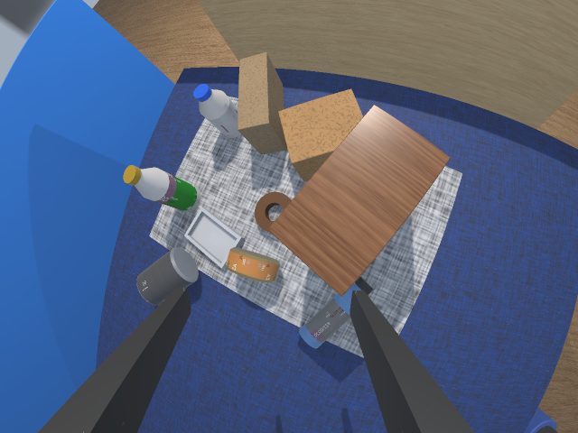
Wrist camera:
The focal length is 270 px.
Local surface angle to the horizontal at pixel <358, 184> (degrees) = 0
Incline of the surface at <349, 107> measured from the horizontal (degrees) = 0
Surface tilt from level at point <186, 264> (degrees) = 90
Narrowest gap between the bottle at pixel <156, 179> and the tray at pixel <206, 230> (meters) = 0.02
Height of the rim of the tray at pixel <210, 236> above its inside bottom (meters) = 0.01
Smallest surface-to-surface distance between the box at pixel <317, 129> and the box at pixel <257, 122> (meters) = 0.01
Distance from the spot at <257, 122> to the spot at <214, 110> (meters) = 0.10
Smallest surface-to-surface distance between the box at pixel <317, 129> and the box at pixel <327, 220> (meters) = 0.02
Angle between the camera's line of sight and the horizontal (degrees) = 72
